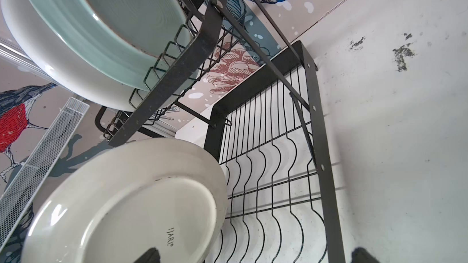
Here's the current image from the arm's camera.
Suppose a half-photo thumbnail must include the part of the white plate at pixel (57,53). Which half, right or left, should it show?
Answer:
left
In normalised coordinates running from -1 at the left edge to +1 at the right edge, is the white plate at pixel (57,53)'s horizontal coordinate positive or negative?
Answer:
negative
